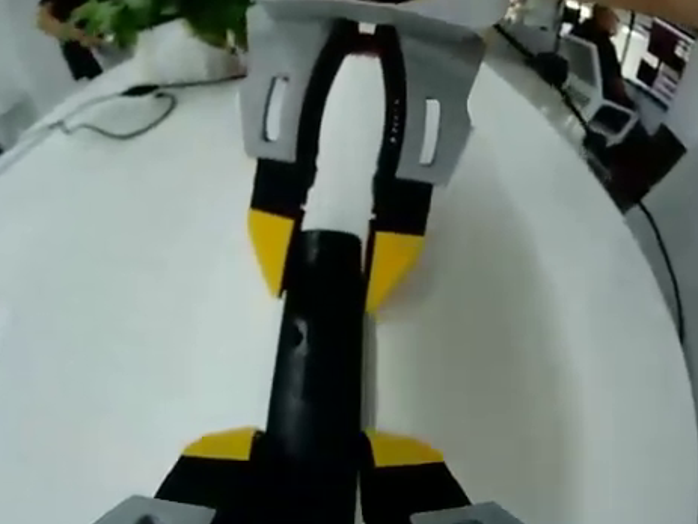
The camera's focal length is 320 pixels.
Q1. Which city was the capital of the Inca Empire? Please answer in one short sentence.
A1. The capital of the Inca Empire was Cusco.

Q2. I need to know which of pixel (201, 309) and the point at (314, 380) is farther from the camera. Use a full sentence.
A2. Of the pair pixel (201, 309) and the point at (314, 380), the one farther out is pixel (201, 309).

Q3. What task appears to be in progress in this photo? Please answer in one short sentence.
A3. Two grippers appear to be handling a dark, elongated object together, possibly passing it from one to the other.

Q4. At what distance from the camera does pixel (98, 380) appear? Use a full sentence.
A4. The z-distance from the camera to pixel (98, 380) is 13.7 centimetres.

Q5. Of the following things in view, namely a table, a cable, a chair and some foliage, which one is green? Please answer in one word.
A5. Foliage

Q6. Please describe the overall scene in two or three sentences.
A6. Two grippers with yellow-tipped black fingers meet at a long black object above a white table. Green leaves and a thin dark cable are visible towards the upper left. In the background at the upper right, a person is seated on a chair near a screen.

